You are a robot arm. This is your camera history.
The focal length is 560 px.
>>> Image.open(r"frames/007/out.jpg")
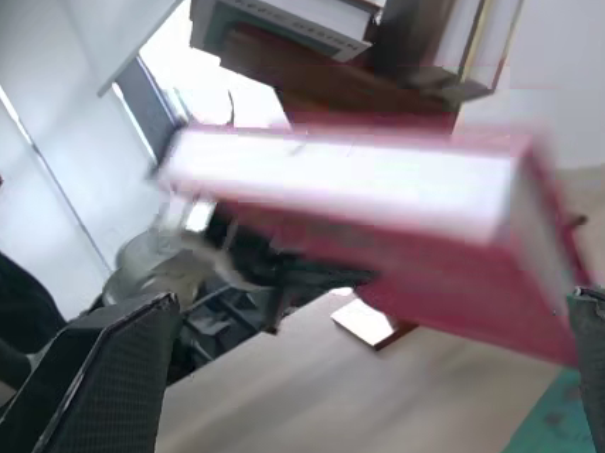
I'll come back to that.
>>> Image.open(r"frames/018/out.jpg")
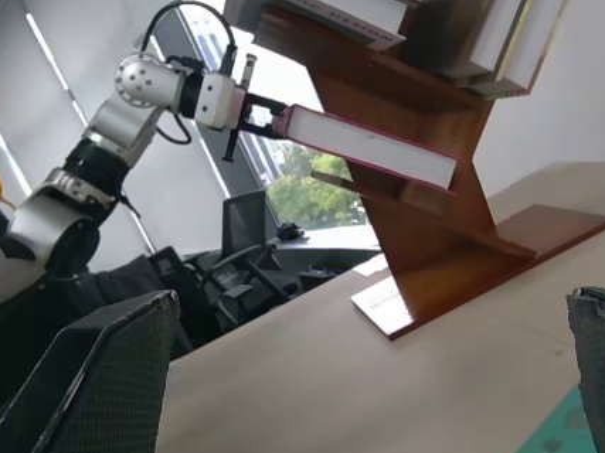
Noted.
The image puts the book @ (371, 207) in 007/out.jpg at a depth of 0.176m.
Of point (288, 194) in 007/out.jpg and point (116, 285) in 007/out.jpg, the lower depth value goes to point (288, 194) in 007/out.jpg.
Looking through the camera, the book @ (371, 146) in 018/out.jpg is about 0.496m away.
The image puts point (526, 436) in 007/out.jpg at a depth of 0.291m.
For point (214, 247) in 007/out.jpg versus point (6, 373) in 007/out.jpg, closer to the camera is point (214, 247) in 007/out.jpg.
